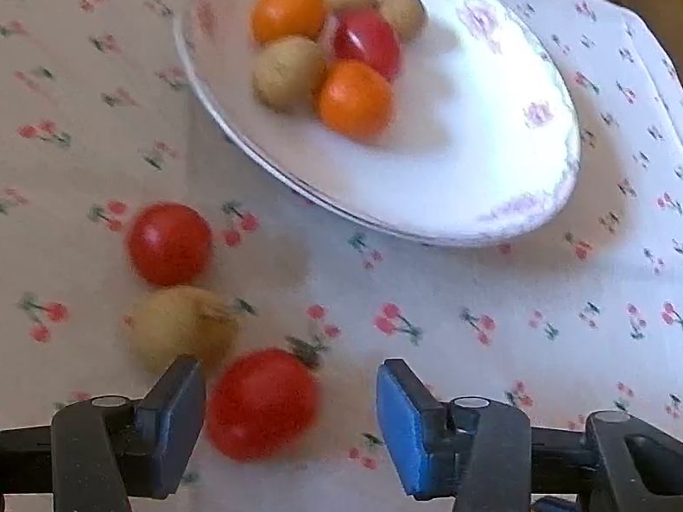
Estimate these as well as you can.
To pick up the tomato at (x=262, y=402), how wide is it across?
Somewhere near 0.035m.
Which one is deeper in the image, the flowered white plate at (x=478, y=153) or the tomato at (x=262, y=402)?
The farther one is the flowered white plate.
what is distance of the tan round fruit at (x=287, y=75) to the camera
Depth: 0.241m.
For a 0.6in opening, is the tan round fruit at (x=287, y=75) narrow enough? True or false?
False.
